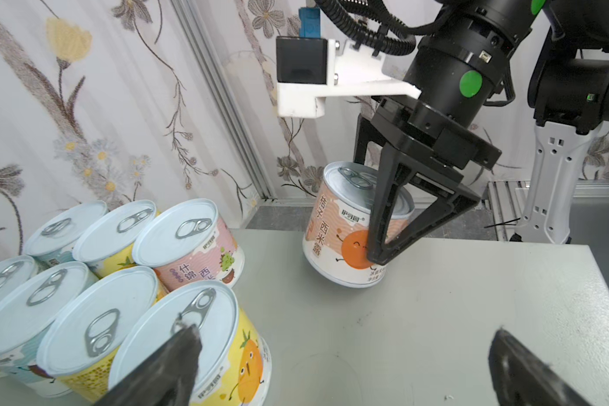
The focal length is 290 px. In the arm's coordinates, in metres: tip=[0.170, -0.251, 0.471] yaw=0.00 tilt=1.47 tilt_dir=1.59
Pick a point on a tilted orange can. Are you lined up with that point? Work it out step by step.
Tilted orange can: at (340, 230)
Going straight down, the gripper lands: below the image
Gap right in the image ≈ -0.010 m
Gap up in the image ≈ 0.097 m
Image right, in the arm's axes = (cos(yaw), sin(yaw)) = (cos(0.00), sin(0.00)) = (1.000, 0.000)
Image up, in the arm's axes = (-sin(yaw), cos(yaw)) = (0.000, 1.000)
Move = gap right × image right + gap up × image up = -0.010 × (1.000, 0.000) + 0.097 × (0.000, 1.000) = (-0.010, 0.097) m
Goal = tip + move = (0.170, -0.251) + (-0.010, 0.097) = (0.160, -0.154) m
Distance to move = √((-0.010)² + 0.097²) = 0.098 m
Lined up (within 0.02 m)? 0.098 ≥ 0.02, so no
